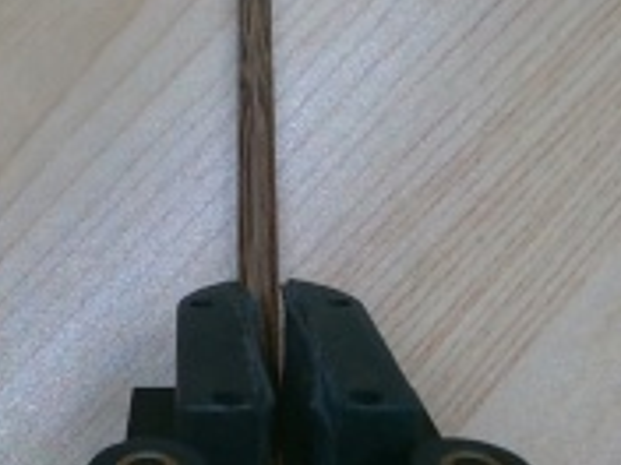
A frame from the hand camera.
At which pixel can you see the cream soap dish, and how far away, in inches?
Not found
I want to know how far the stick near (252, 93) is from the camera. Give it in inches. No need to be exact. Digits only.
5
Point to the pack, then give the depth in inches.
Not found
